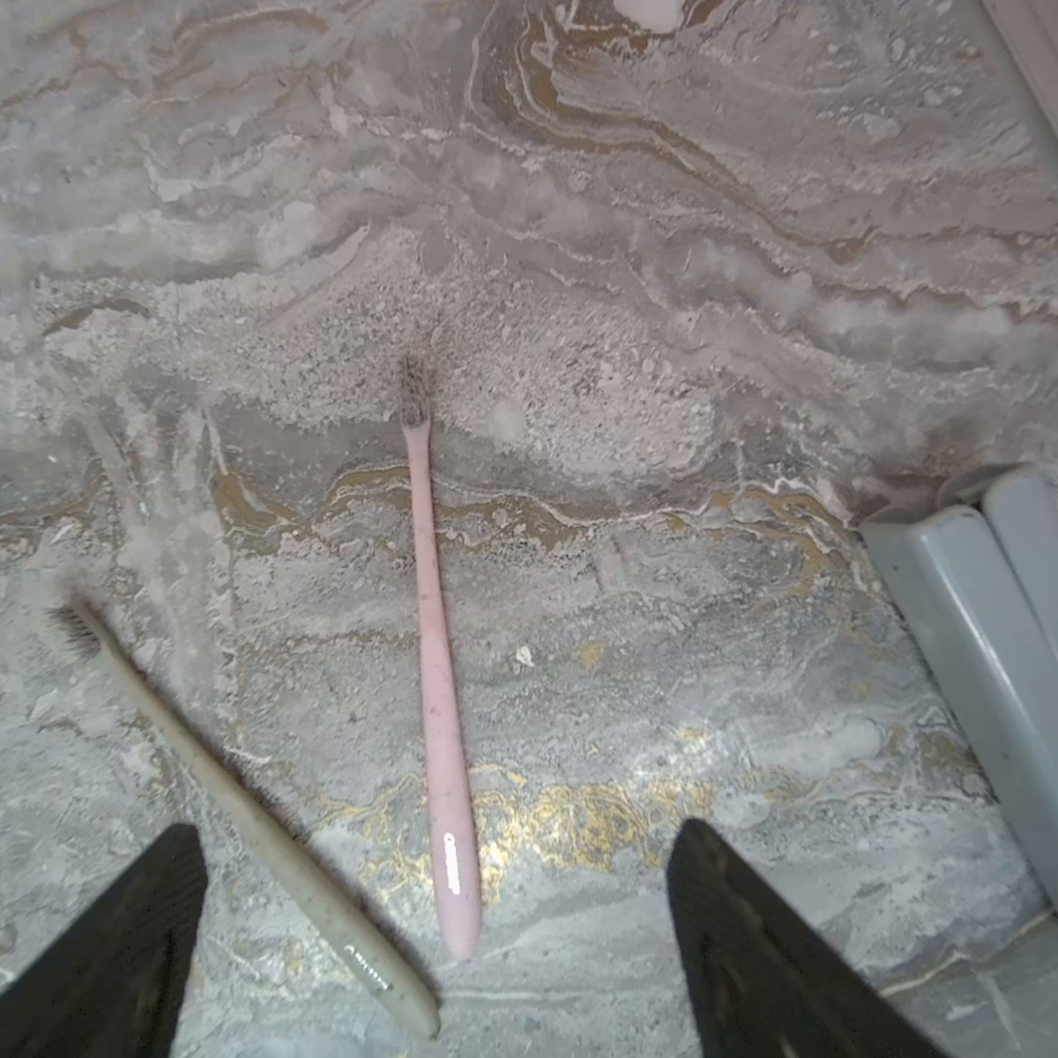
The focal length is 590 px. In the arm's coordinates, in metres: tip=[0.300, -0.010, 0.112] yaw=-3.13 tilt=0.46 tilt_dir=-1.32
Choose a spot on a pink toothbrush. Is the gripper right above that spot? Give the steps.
Pink toothbrush: at (443, 740)
Where the gripper would land: (482, 678)
Error right in the picture ~ -0.012 m
Error up in the picture ~ -0.018 m
Picture right, in the arm's axes = (cos(yaw), sin(yaw)) = (cos(-3.13), sin(-3.13)) = (-1.000, -0.012)
Picture up, in the arm's axes = (-sin(yaw), cos(yaw)) = (0.012, -1.000)
Move = error right * picture right + error up * picture up = -0.012 * (-1.000, -0.012) + (-0.018) * (0.012, -1.000) = (0.012, 0.018) m
Goal = tip + move = (0.300, -0.010) + (0.012, 0.018) = (0.312, 0.008) m
Distance to move = sqrt(0.012**2 + 0.018**2) = 0.022 m
Lined up (within 0.02 m)? 0.022 >= 0.02, so no
